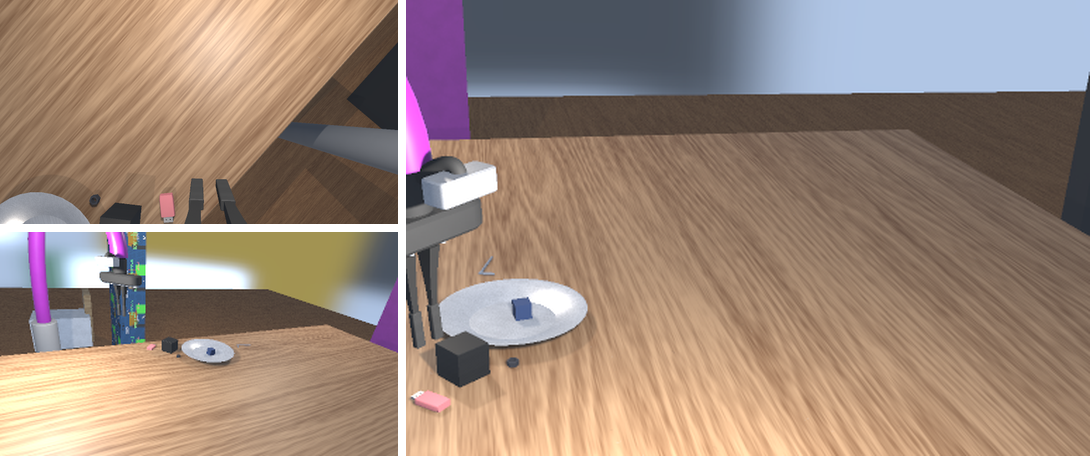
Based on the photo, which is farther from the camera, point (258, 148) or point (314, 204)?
point (314, 204)

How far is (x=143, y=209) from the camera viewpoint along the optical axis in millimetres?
289

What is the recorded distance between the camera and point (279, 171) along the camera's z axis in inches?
40.02

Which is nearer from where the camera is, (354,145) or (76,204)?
(76,204)

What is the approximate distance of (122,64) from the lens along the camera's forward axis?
295mm

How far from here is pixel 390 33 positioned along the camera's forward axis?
100.6 centimetres

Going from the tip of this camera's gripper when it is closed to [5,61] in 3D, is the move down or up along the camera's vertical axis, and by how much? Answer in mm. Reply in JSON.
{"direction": "up", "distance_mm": 141}

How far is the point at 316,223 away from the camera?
100.4 cm

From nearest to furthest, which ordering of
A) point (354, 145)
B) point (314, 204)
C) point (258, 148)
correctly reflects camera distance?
point (258, 148) < point (354, 145) < point (314, 204)

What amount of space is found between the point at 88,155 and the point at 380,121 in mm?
1295

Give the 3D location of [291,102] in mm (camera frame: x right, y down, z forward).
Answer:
(141, -15, 283)

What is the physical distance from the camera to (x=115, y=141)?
29.3 centimetres

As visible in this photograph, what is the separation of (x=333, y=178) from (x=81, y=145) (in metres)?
1.201

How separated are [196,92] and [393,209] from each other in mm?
1373

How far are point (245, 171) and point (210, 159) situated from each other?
0.057m

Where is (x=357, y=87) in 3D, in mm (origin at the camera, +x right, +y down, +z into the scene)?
(856, -130, 999)

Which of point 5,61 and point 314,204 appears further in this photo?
point 314,204

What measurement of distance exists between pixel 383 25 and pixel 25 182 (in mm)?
1581

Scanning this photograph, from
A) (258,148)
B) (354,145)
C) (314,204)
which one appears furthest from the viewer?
(314,204)

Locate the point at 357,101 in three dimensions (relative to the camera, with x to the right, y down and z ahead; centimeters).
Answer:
(82.1, -5.3, 95.8)

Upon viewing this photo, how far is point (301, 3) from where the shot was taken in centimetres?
28.5

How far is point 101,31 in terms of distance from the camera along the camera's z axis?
297 mm

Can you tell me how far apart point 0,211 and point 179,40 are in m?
0.380

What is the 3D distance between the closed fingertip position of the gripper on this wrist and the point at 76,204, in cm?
26.1

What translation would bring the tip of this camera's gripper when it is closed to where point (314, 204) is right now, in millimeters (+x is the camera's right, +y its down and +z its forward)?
(620, 444, 852)

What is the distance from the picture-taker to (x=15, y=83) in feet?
0.988

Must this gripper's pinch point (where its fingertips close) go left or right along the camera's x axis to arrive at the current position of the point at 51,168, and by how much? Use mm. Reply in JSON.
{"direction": "left", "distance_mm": 245}
